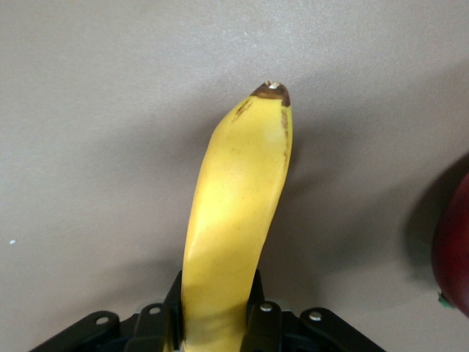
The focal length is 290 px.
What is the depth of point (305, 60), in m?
0.129
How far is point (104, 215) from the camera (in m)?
0.156
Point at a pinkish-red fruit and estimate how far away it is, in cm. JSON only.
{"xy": [450, 246], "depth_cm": 11.8}
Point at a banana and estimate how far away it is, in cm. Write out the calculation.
Pixel: (246, 159)
Edge pixels: (192, 206), (269, 226)
Span in the image = √((269 - 192)² + (226 - 206)²) = 80 px
Physical span ≈ 3.3 cm
Distance from the camera = focal length × physical span / span in the image = 290 × 3.3 / 80 = 12.0 cm
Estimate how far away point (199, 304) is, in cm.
12.3
